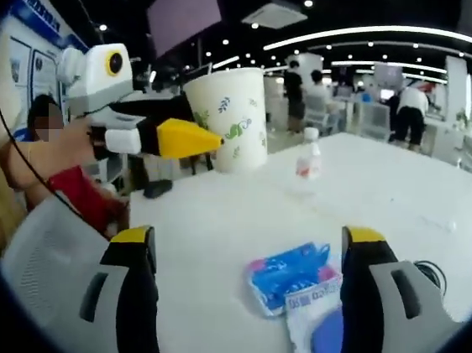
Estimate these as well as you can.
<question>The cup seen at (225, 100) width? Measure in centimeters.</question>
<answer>~5.2 centimeters.</answer>
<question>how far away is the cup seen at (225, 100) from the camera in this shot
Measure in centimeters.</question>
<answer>~12.9 centimeters.</answer>
